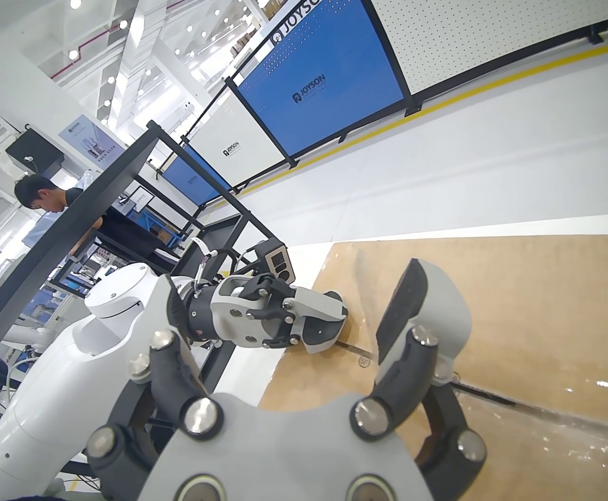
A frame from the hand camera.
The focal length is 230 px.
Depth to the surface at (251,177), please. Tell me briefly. It's about 3.14 meters away.
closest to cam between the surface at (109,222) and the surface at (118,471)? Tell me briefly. I'd say the surface at (118,471).
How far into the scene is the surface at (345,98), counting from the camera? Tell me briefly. Estimated at 1.92 meters.
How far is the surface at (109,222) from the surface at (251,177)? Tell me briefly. It's about 2.16 meters.
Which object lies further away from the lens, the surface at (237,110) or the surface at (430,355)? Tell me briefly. The more distant is the surface at (237,110).
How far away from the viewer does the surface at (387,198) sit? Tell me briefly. Somewhere near 1.44 meters.
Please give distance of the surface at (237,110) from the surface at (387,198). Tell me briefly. approx 1.95 meters
